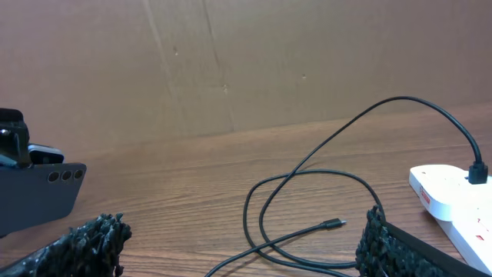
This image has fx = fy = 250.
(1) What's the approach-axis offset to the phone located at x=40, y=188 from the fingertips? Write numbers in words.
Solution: Sixteen centimetres.
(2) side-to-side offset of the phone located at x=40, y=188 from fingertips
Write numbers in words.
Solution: Left by twenty-three centimetres.
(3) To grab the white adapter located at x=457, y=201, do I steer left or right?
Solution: Right.
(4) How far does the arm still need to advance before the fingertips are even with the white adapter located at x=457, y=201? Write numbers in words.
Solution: Thirteen centimetres.
